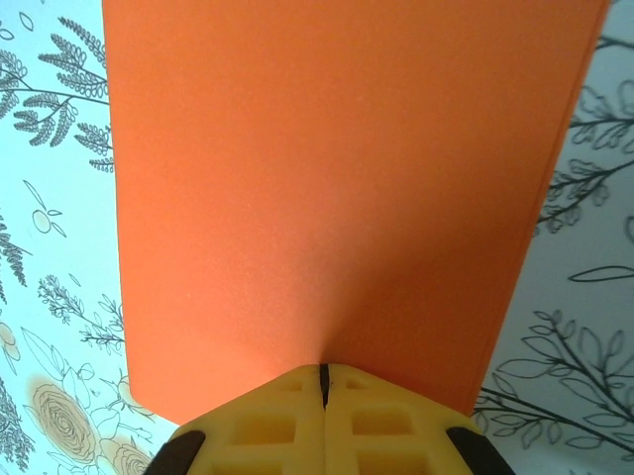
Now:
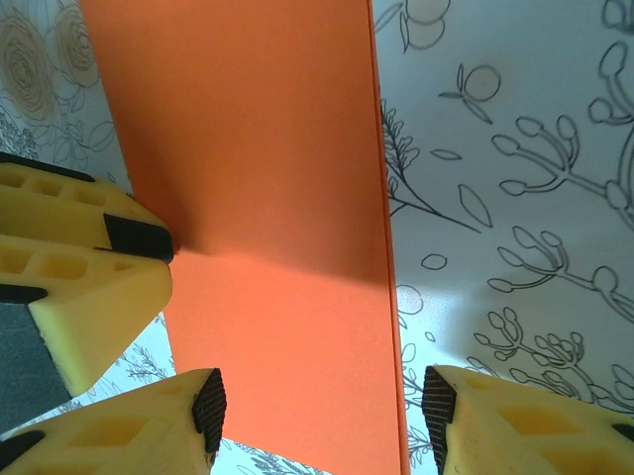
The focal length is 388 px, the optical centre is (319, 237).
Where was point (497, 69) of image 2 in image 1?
out of view
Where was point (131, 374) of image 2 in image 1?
[86, 338]
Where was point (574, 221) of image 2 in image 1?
out of view
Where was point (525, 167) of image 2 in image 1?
out of view
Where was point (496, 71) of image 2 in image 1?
out of view
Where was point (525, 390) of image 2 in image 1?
on the gripper
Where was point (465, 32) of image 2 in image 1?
out of view
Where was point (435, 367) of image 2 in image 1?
on the gripper
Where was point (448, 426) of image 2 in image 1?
on the gripper
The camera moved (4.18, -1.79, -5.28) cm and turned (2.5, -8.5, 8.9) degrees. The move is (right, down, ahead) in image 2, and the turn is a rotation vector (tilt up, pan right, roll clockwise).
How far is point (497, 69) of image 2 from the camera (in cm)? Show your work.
Same point in image 1: out of view, so can't triangulate
Depth ~ 7.6 cm
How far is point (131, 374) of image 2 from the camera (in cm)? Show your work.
Same point in image 1: (86, 338)
Lens distortion: small
With the camera's turn undone = (86, 338) rotated by (-2.5, 8.5, -8.9) degrees = (174, 377)
Shift in x = 174 - 131 = 43 px
Pixels from centre = 174 - 319 = -145 px
Depth = (focal length * move right - pixels from centre * move ahead) / shift = (388 * 4.18 - (-145) * (-5.28)) / 43 = (1621.84 - 765.6) / 43 = 856.24 / 43 = 19.9 cm
